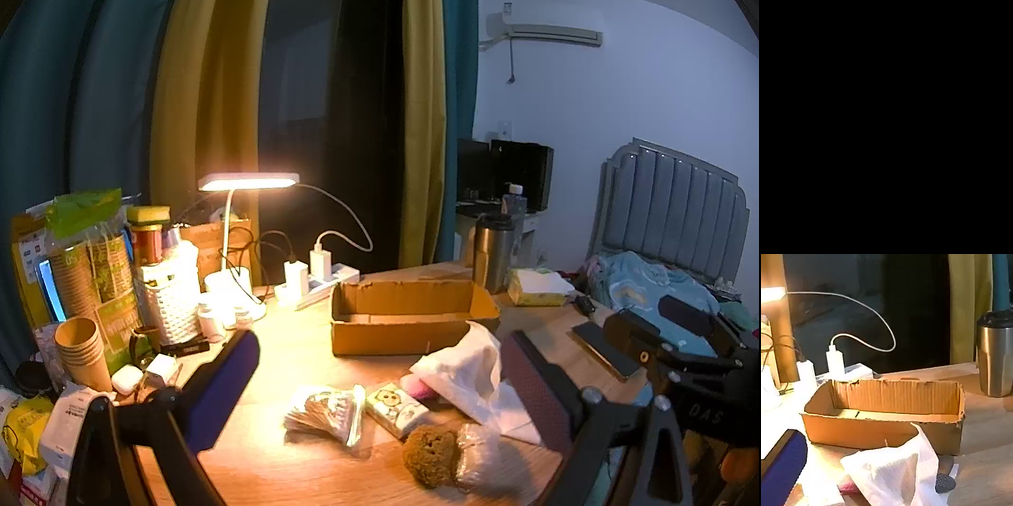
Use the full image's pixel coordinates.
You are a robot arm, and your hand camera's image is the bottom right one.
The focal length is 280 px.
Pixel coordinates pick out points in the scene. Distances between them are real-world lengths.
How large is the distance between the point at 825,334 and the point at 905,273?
1.486 ft

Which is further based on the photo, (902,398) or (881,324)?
(881,324)

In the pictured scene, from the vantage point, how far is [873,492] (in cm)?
31.8

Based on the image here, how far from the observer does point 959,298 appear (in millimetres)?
1042

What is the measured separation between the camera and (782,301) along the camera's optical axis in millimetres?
694

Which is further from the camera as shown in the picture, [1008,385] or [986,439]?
[1008,385]

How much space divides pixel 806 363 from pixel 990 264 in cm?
86.8

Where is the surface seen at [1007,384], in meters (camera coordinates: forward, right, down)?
(0.533, 0.246, 0.013)

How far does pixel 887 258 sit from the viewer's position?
1113 mm

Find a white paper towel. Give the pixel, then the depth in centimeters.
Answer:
(912, 496), 31.8 centimeters

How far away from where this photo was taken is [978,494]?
33.0cm

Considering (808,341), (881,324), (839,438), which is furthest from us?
(881,324)

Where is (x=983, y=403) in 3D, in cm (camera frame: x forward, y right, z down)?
(53.4, 19.3, 4.9)

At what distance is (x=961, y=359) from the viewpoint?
114.5cm

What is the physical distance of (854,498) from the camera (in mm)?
353

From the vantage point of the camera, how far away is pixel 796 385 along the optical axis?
636 mm
